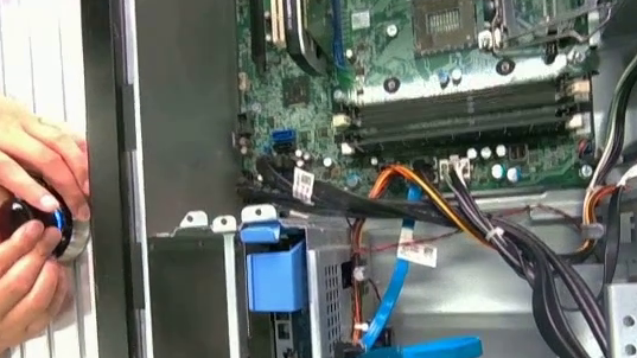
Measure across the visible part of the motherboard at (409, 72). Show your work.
True size ≈ 24.7 cm
Opposite edges: (240, 72), (592, 72)
Apparent size = 592 - 240 = 352 px
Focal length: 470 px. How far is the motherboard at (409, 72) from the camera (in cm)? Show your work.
Depth = focal length * true size / apparent size = 470 * 24.7 / 352 = 33.0 cm
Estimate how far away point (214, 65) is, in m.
0.334
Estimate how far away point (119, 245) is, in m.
0.221
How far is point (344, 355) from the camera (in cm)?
16.4
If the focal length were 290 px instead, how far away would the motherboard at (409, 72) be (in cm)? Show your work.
Depth = focal length * true size / apparent size = 290 * 24.7 / 352 = 20.3 cm
